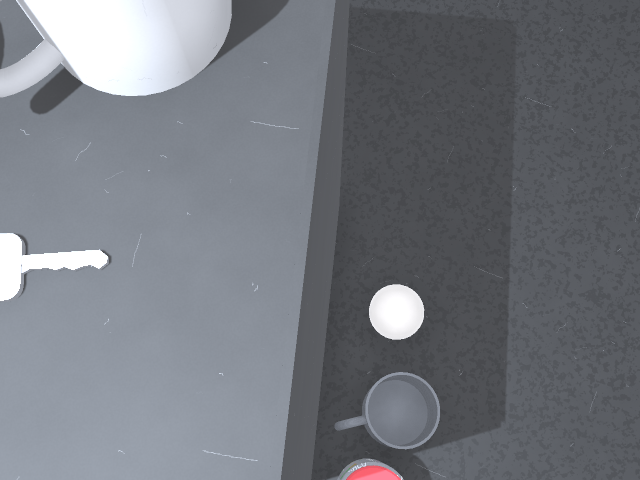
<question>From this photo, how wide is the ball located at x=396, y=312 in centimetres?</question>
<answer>6.5 cm.</answer>
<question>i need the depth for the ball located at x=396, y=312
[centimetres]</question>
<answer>81.1 cm.</answer>
